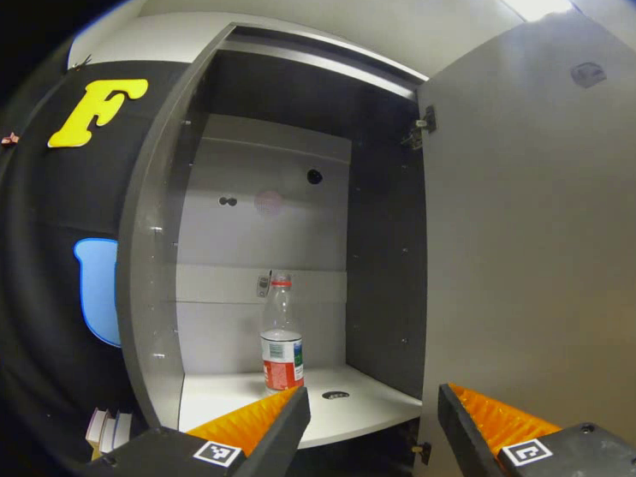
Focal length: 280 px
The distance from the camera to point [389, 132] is 19 inches.
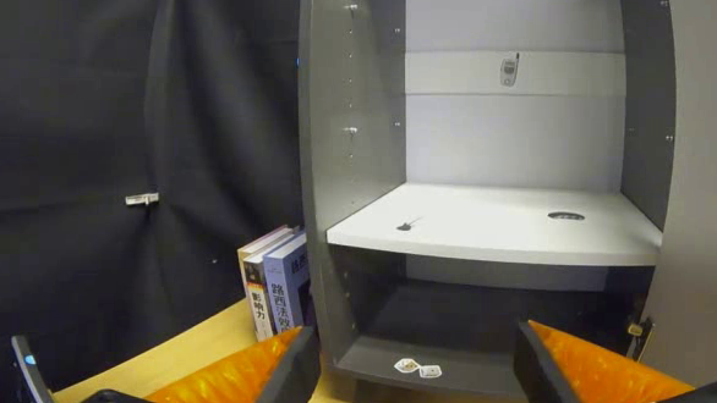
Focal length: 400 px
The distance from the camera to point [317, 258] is 16 inches.
